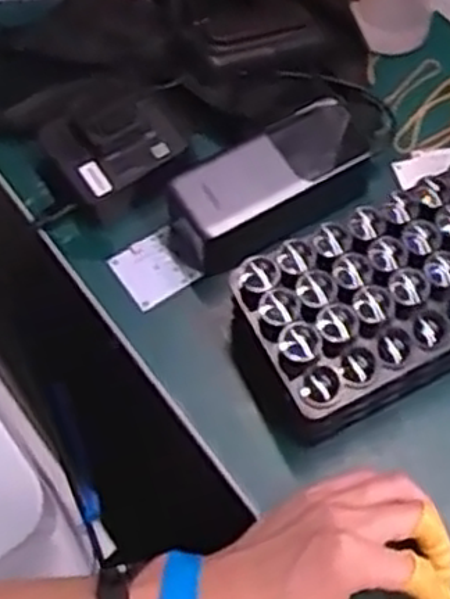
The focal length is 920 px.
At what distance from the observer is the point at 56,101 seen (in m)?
0.623

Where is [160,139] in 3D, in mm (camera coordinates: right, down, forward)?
(-42, -105, 599)

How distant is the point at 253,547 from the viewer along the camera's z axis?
0.497 metres

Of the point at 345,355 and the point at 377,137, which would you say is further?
the point at 377,137

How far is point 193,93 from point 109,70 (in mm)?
59

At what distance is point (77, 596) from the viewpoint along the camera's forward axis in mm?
496

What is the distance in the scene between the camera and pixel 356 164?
56.6 centimetres

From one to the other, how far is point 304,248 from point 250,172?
7.2cm

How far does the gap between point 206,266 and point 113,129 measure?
0.105 m

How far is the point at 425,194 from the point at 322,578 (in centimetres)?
22.5

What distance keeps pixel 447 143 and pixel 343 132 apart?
0.109 m

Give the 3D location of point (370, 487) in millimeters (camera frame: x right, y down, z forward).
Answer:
(78, 100, 500)

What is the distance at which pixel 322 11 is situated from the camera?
0.640 m

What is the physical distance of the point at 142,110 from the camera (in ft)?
1.969

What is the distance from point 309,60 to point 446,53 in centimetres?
11.7

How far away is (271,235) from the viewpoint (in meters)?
0.579

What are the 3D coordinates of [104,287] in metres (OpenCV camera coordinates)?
(-0.075, -0.009, 0.597)

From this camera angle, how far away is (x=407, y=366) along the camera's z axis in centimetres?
51.1

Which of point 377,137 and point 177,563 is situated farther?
point 377,137

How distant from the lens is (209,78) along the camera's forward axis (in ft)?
2.033
